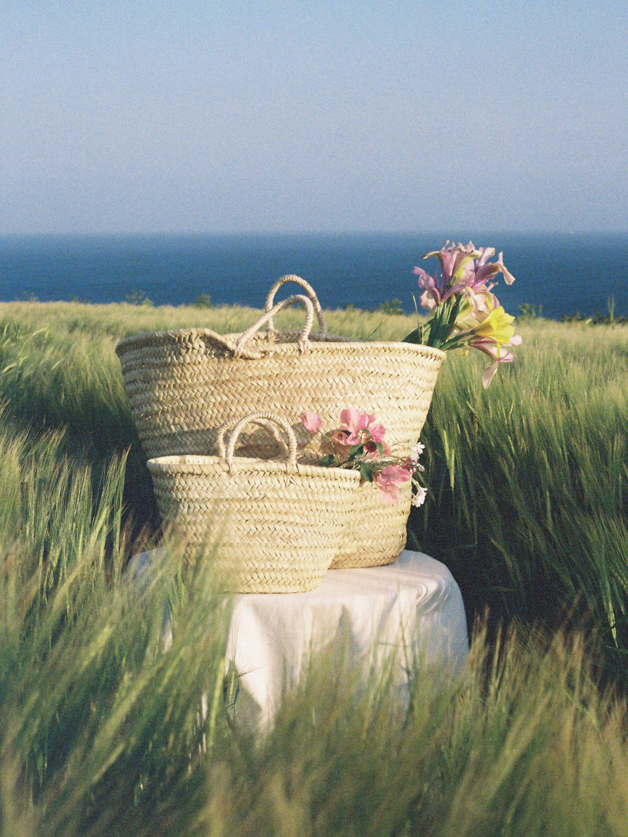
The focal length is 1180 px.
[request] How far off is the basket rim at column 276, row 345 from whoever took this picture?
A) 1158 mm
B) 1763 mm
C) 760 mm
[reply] B)
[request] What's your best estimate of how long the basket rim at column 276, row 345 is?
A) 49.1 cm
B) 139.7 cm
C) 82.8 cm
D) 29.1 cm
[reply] A)
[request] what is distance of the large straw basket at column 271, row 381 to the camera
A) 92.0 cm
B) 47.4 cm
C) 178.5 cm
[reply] C)
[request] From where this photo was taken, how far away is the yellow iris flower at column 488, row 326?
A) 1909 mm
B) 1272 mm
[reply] A)
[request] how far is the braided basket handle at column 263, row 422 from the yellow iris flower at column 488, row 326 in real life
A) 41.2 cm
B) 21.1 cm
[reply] A)
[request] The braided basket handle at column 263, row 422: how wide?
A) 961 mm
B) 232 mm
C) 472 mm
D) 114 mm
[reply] D)
